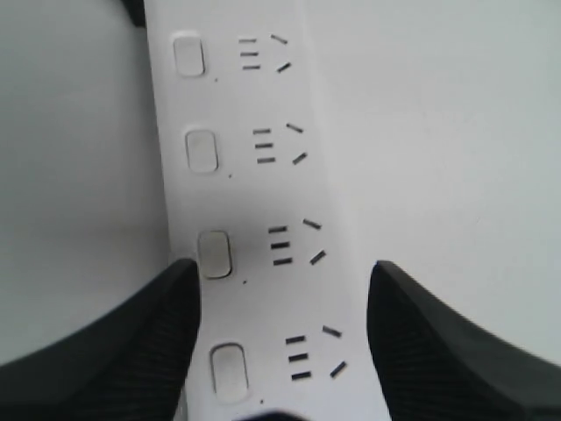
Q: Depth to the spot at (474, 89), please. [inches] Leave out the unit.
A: 9.7
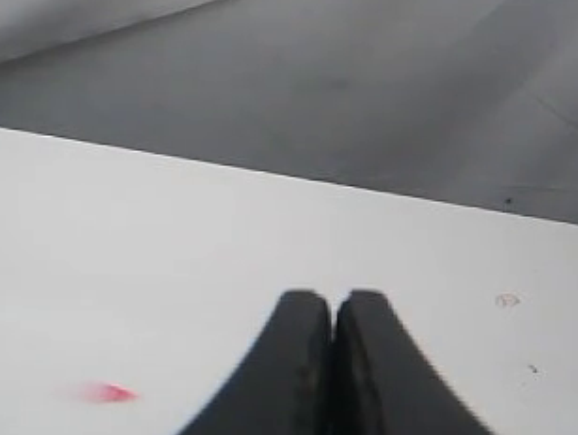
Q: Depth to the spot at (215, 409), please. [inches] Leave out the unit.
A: 3.5
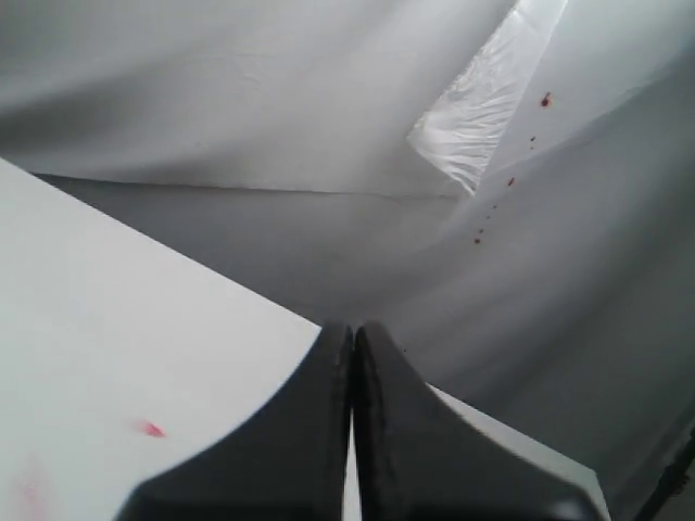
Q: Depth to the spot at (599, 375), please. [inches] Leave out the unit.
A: 39.3
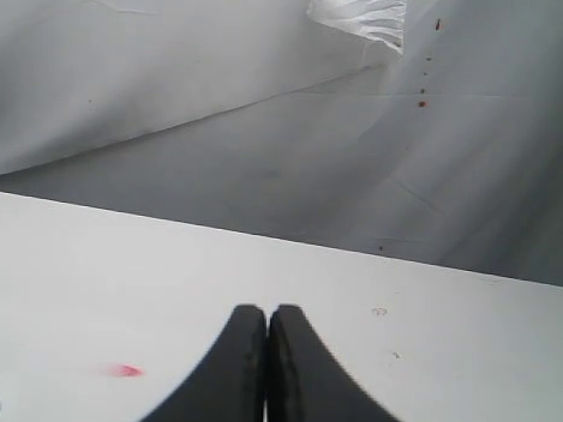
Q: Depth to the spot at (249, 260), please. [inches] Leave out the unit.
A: 26.2
